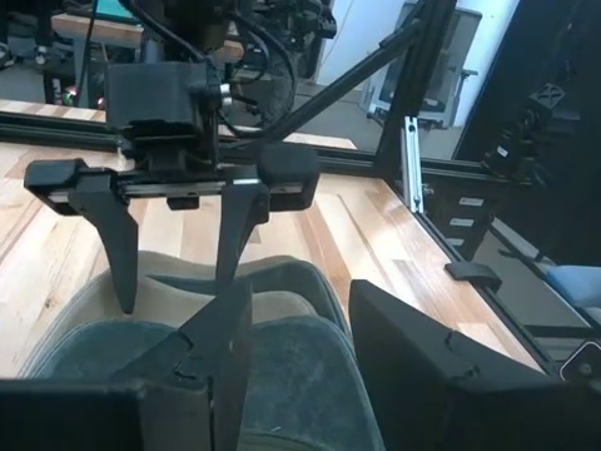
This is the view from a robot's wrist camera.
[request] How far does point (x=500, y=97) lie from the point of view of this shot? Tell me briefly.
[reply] Along the camera's viewing axis, point (x=500, y=97) is 102.5in out.
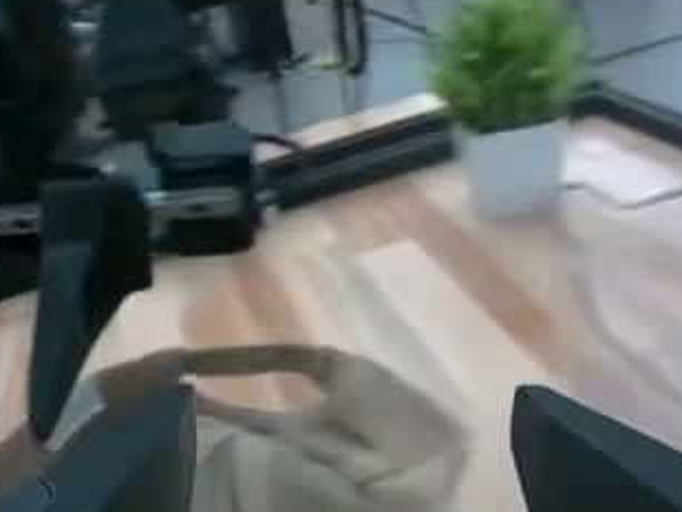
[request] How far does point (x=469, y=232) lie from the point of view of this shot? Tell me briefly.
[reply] Along the camera's viewing axis, point (x=469, y=232) is 20.3in out.
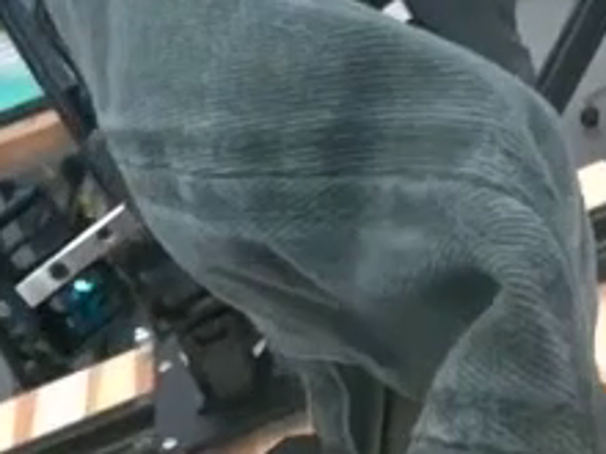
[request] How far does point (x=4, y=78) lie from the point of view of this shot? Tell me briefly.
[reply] Along the camera's viewing axis, point (x=4, y=78) is 82.0in out.
